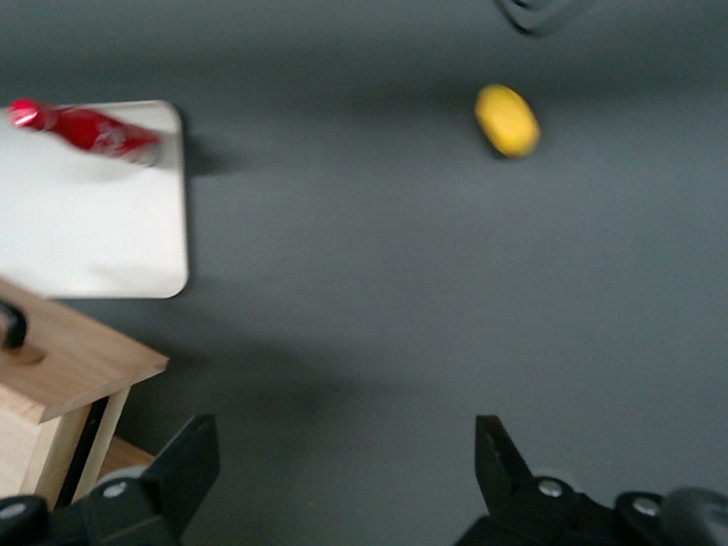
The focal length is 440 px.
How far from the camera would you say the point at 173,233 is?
611mm

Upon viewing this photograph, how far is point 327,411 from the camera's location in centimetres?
61.1

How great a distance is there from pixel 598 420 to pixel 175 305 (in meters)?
0.60

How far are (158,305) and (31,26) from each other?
423 millimetres

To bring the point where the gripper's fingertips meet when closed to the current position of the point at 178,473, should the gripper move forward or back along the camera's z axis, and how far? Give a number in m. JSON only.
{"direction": "back", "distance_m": 0.040}

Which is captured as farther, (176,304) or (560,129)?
(176,304)

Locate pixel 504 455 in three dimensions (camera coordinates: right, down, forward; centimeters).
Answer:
(3.5, 4.7, 11.2)

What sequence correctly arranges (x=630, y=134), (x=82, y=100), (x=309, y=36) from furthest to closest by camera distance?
(x=82, y=100), (x=309, y=36), (x=630, y=134)

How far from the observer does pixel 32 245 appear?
0.64 meters

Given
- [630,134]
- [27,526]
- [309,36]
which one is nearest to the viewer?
[27,526]

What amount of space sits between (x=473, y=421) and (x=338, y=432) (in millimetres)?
187

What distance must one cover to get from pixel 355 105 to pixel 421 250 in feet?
0.68

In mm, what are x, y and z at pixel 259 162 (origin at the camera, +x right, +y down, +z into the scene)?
(-146, -149, 586)

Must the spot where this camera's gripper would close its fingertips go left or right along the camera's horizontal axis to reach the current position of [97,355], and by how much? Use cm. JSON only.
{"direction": "left", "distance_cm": 22.1}

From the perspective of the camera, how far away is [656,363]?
0.55 meters

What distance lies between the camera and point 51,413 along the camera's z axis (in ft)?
0.94

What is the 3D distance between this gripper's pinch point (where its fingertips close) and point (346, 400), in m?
0.47

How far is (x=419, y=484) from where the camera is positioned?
23.82 inches

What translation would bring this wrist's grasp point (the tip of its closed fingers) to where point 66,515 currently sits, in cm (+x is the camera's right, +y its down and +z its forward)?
(-5.9, 0.2, -5.6)

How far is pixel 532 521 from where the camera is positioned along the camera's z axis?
85 mm

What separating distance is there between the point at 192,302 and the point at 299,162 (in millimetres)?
249

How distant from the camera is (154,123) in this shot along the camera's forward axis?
0.60 metres

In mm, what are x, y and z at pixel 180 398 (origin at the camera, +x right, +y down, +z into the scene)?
(-276, 183, 638)

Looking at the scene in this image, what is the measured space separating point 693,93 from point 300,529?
769 mm

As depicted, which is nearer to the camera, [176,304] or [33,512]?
[33,512]

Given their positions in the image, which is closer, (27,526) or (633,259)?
(27,526)

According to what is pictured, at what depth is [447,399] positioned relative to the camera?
1.929ft
